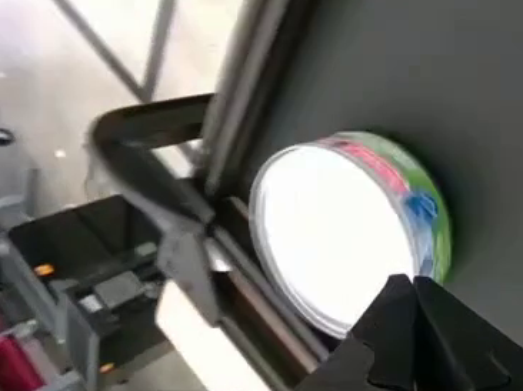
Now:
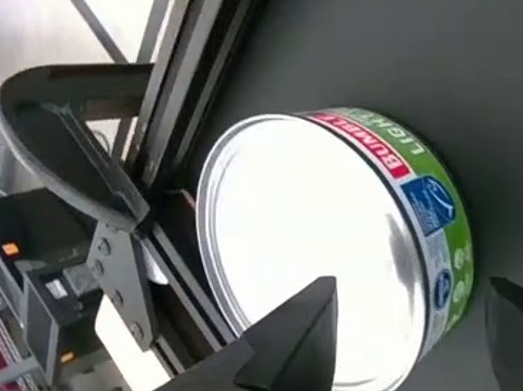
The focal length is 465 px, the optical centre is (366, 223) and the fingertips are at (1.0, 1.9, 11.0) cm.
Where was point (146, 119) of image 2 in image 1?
[207, 145]
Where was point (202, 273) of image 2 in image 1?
[257, 261]
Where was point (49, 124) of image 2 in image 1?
[127, 155]
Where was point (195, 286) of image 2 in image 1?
[253, 271]
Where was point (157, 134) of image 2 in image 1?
[216, 154]
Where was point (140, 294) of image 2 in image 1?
[206, 282]
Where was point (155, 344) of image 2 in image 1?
[220, 322]
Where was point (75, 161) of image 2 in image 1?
[150, 182]
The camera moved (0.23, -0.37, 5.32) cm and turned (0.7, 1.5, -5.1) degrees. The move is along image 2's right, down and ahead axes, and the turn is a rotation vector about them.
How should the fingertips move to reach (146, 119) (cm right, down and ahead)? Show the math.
In image 1: (207, 145)
Lens distortion: small
With the camera's turn undone = (207, 145) rotated by (-0.7, -1.5, 5.1) degrees = (201, 136)
Shift in x = 201 - 146 = 55 px
Pixels from centre = 201 - 366 = -165 px
Depth = (focal length * move right - pixels from centre * move ahead) / shift = (465 * 0.23 - (-165) * 5.32) / 55 = (106.95 - (-877.8)) / 55 = 984.75 / 55 = 17.9 cm
Right of the camera = (x - centre x) * depth / focal length = (146 - 366) * 17.9 / 465 = -8.5 cm
Down from the camera = (y - centre y) * depth / focal length = (119 - 223) * 17.9 / 465 = -4.0 cm
From the fingertips = (right, down, depth) - fingertips = (-8.5, -4.0, 17.9) - (1.0, 1.9, 11.0) = (-9.5, -5.9, 6.9) cm
If I closed now, would that point be between the fingertips? no
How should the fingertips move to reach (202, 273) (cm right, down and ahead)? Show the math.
In image 1: (257, 261)
Lens distortion: small
With the camera's turn undone = (257, 261) rotated by (-0.7, -1.5, 5.1) degrees = (241, 257)
Shift in x = 241 - 202 = 39 px
Pixels from centre = 241 - 366 = -125 px
Depth = (focal length * move right - pixels from centre * move ahead) / shift = (465 * 0.23 - (-125) * 5.32) / 39 = (106.95 - (-665)) / 39 = 771.95 / 39 = 19.8 cm
Right of the camera = (x - centre x) * depth / focal length = (202 - 366) * 19.8 / 465 = -7.0 cm
Down from the camera = (y - centre y) * depth / focal length = (273 - 223) * 19.8 / 465 = 2.1 cm
From the fingertips = (right, down, depth) - fingertips = (-7.0, 2.1, 19.8) - (1.0, 1.9, 11.0) = (-8.0, 0.2, 8.8) cm
If I closed now, would that point be between the fingertips? no
